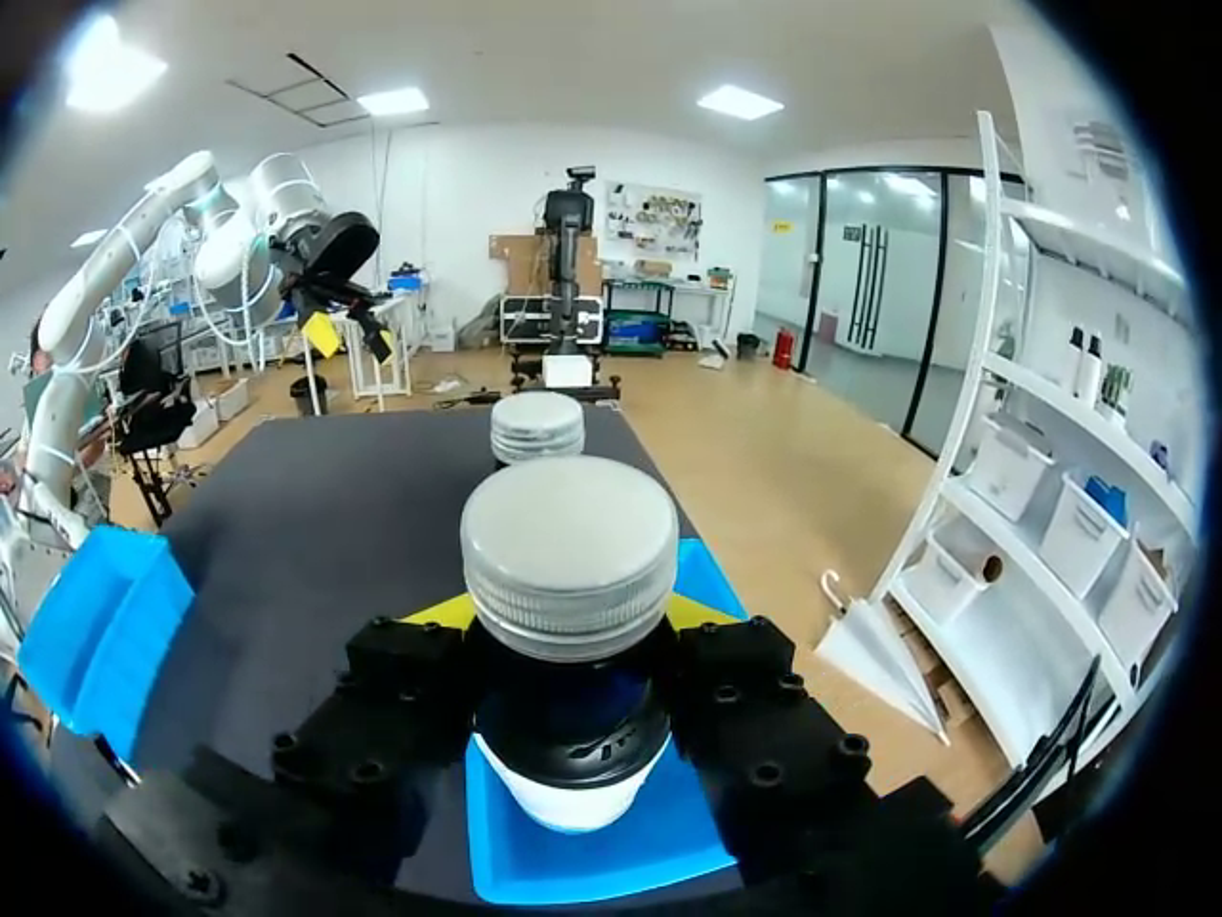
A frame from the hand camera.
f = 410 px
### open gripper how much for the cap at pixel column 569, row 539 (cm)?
4.1

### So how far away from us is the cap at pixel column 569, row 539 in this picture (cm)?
7.3

